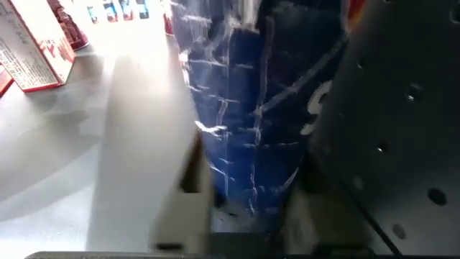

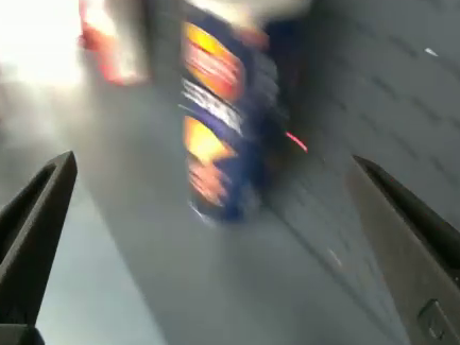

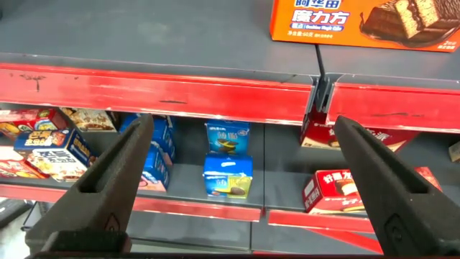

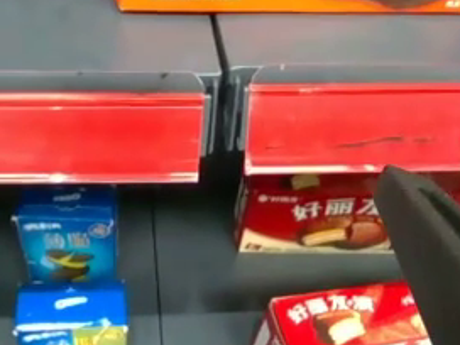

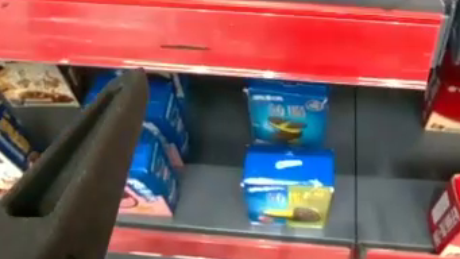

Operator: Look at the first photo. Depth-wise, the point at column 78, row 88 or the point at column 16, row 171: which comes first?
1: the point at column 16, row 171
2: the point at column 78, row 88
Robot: 1
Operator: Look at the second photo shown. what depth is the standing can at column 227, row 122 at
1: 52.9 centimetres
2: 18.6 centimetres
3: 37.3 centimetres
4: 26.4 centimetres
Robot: 4
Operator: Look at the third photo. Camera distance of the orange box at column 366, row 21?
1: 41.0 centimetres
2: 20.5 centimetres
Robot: 2
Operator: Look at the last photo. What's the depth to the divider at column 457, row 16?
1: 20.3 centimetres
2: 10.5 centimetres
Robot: 1
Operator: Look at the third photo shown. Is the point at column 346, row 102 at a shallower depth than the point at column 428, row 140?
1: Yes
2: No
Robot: 1
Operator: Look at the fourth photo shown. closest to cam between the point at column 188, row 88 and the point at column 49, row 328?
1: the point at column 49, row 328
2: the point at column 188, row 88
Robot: 2
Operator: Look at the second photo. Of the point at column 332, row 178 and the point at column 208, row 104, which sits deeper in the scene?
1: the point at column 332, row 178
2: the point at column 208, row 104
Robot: 1
